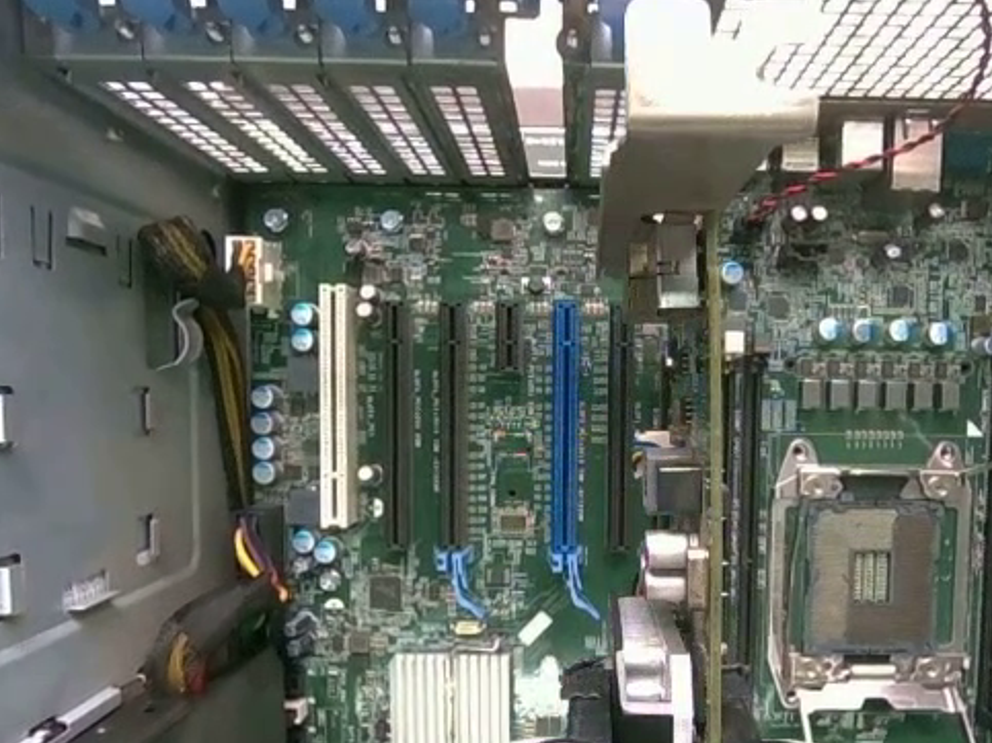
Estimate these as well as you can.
1. For the CPU socket, is its width over 10 centimetres?
No.
2. Using depth, how far is the CPU socket @ (865, 561) from the motherboard @ (485, 417)? I need it in centimeters. Tell me briefly.
Straight line: 15.3 centimetres.
